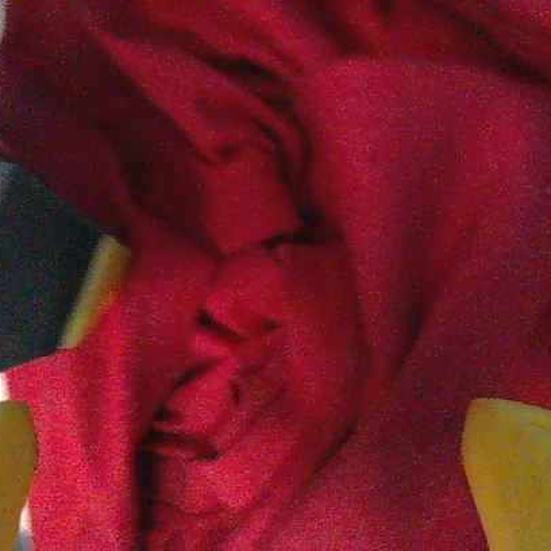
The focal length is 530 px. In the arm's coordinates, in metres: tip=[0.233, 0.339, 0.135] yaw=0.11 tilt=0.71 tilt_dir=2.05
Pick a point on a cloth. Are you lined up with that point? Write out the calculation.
Cloth: pixel (369, 135)
Going straight down, the gripper lands at: (313, 392)
Gap right in the image ≈ 0.021 m
Gap up in the image ≈ 0.070 m
Image right, in the arm's axes = (cos(yaw), sin(yaw)) = (cos(0.11), sin(0.11)) = (0.994, 0.110)
Image up, in the arm's axes = (-sin(yaw), cos(yaw)) = (-0.110, 0.994)
Move = gap right × image right + gap up × image up = 0.021 × (0.994, 0.110) + 0.070 × (-0.110, 0.994) = (0.013, 0.072) m
Goal = tip + move = (0.233, 0.339) + (0.013, 0.072) = (0.246, 0.411) m
Distance to move = √(0.013² + 0.072²) = 0.073 m
Lined up (within 0.02 m)? 0.073 ≥ 0.02, so no
